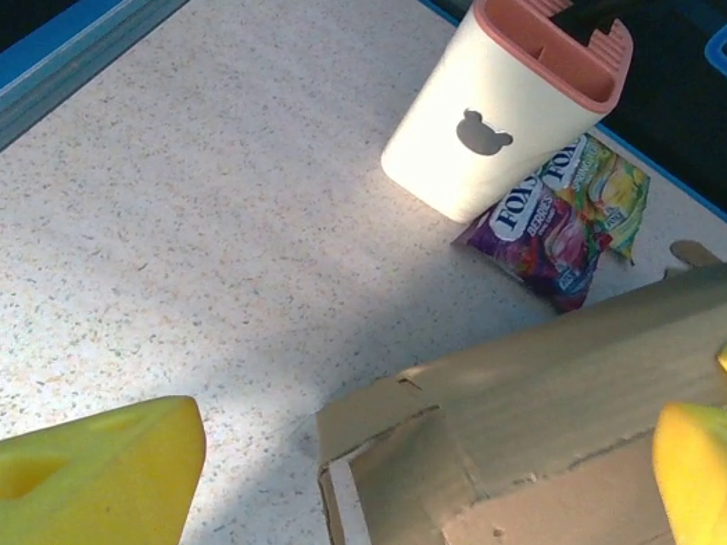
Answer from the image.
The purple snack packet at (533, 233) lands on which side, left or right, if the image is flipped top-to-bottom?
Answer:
Right
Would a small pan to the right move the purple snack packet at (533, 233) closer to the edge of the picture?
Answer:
No
